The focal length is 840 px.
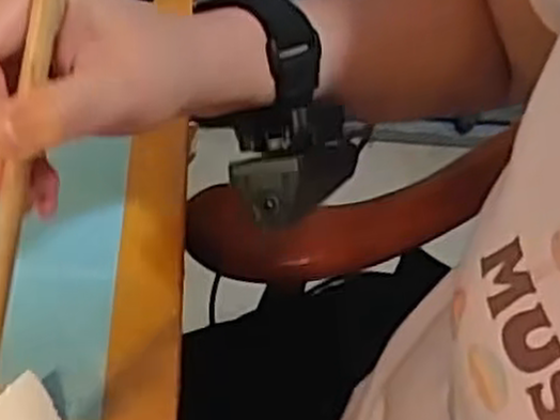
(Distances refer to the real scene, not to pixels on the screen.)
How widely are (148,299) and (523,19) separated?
0.707ft

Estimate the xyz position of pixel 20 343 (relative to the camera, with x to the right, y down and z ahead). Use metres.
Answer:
(-0.119, 0.062, 0.375)

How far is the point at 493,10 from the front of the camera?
1.356 feet

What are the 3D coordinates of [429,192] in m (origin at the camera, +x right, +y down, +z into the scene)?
(0.088, -0.010, 0.552)

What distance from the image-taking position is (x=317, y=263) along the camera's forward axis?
0.545 meters

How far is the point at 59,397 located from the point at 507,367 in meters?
0.191

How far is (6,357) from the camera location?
37.2 centimetres

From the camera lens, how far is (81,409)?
370 millimetres

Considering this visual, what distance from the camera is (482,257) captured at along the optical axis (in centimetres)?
30.4

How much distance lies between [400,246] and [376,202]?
1.20 inches

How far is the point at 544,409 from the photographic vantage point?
0.272m

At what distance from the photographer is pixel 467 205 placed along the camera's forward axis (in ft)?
1.792

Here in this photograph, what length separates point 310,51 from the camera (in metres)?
0.366

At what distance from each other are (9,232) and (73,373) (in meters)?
0.110

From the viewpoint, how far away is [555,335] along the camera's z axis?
0.897 ft

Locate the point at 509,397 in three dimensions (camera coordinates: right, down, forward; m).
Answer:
(0.068, 0.058, 0.283)
